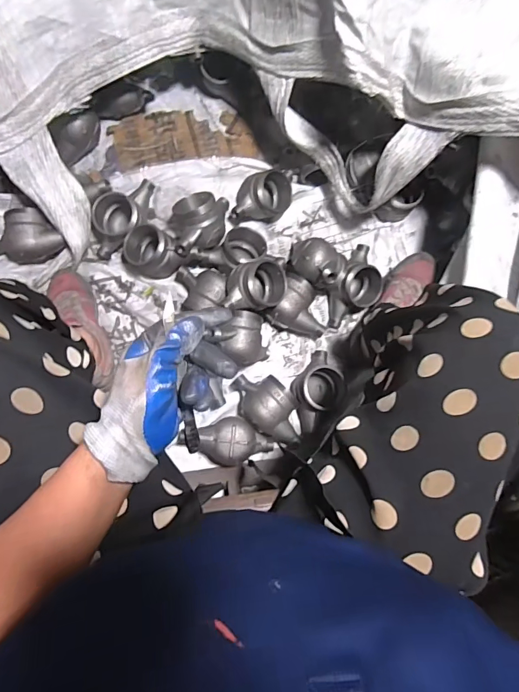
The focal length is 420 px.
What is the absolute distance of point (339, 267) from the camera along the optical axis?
76.9cm

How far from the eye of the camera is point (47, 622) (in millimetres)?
208

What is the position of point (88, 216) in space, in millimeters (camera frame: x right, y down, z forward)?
(-305, -231, 753)

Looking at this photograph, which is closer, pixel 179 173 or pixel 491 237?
pixel 491 237

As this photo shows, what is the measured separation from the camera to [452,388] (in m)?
0.38

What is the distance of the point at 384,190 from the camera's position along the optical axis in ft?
2.36

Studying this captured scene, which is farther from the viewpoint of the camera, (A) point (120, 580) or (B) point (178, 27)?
(B) point (178, 27)

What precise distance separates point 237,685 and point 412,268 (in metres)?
0.72

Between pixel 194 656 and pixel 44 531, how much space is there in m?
0.17

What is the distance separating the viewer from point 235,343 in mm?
697

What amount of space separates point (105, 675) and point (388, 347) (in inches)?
15.91

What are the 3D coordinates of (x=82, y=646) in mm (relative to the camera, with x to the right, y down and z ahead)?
(-80, 136, 190)

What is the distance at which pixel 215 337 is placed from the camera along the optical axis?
2.215 ft

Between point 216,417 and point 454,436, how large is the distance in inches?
19.18

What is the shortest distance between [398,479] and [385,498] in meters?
0.02

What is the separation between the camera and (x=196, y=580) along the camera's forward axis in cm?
23.0

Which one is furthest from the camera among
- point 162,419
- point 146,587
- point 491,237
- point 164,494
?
point 491,237

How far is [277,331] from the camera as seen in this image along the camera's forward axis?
81.6 centimetres

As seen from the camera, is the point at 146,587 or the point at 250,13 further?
the point at 250,13

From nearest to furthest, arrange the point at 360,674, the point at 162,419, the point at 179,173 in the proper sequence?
the point at 360,674, the point at 162,419, the point at 179,173

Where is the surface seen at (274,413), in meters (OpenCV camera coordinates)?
(0.025, 0.116, 0.722)

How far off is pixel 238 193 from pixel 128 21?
31.3 cm

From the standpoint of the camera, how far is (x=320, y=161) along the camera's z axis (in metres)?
0.79
